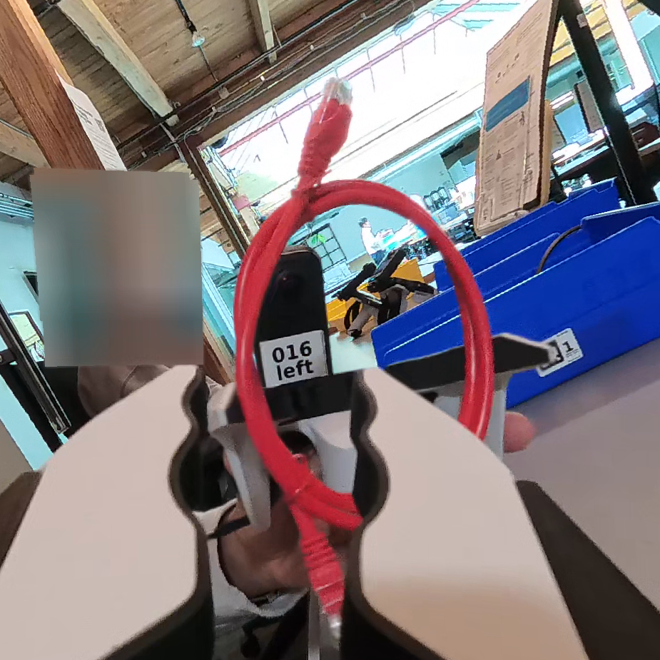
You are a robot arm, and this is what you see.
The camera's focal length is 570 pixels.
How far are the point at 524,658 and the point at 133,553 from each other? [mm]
51
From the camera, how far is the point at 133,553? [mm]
74
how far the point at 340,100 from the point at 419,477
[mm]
177
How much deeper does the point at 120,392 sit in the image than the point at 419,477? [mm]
1076
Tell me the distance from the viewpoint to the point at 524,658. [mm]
65
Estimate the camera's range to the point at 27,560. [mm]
71
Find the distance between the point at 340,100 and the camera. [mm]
234
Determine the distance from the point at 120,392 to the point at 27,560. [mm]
1179
